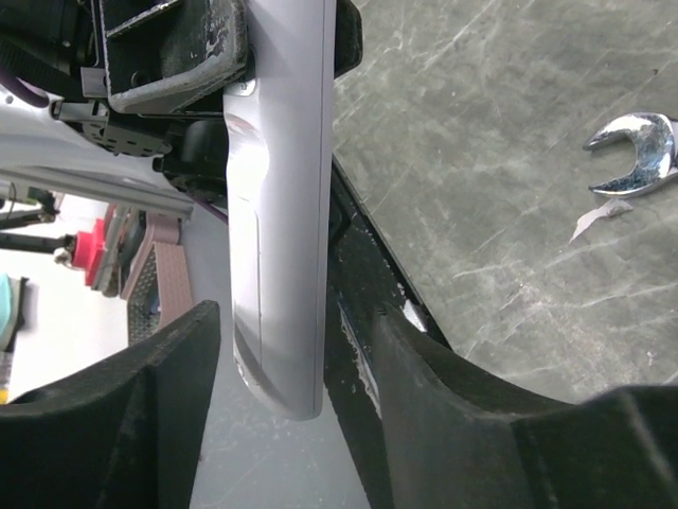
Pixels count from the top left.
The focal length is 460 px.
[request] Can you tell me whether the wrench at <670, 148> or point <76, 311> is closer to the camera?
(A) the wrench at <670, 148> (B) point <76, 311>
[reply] (A) the wrench at <670, 148>
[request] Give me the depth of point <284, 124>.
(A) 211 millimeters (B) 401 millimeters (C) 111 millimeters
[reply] (C) 111 millimeters
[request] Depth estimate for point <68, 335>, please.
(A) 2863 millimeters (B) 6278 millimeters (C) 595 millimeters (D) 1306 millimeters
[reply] (A) 2863 millimeters
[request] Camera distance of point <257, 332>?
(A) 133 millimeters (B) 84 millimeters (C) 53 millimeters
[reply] (A) 133 millimeters
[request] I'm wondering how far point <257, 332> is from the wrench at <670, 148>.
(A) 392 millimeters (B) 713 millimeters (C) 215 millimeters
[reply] (C) 215 millimeters
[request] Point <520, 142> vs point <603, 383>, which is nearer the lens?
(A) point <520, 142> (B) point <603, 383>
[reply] (B) point <603, 383>
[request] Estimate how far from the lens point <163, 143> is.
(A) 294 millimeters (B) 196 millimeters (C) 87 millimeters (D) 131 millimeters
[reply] (A) 294 millimeters
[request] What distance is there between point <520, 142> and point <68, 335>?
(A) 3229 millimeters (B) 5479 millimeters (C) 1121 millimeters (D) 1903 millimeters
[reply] (A) 3229 millimeters
